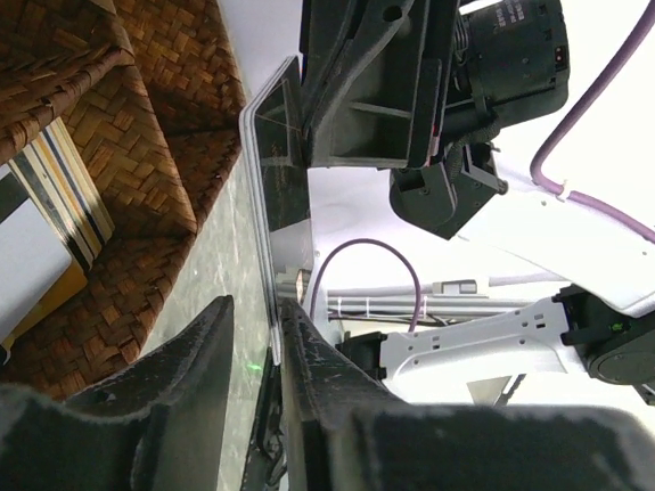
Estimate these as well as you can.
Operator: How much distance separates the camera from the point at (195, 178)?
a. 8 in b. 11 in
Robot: b. 11 in
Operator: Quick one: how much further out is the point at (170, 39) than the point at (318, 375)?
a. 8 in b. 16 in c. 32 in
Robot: a. 8 in
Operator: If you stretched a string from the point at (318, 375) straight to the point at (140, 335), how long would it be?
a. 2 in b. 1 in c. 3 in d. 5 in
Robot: d. 5 in
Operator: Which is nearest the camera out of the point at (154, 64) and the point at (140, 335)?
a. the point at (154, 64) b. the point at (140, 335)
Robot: b. the point at (140, 335)
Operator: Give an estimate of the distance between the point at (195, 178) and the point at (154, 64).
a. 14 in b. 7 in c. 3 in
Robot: c. 3 in
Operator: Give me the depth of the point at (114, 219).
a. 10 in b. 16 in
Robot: a. 10 in
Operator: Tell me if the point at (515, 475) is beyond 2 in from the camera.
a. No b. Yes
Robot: a. No
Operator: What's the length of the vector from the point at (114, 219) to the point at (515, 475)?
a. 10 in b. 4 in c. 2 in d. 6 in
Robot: a. 10 in
